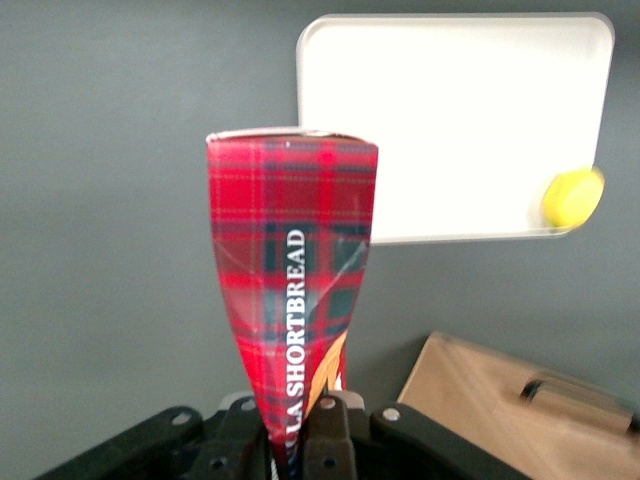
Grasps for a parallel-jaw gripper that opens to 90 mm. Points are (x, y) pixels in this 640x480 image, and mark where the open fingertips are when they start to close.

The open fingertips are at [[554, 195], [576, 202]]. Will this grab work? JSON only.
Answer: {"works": false, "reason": "too_narrow"}

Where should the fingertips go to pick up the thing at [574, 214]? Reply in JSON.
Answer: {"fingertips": [[573, 231], [579, 165]]}

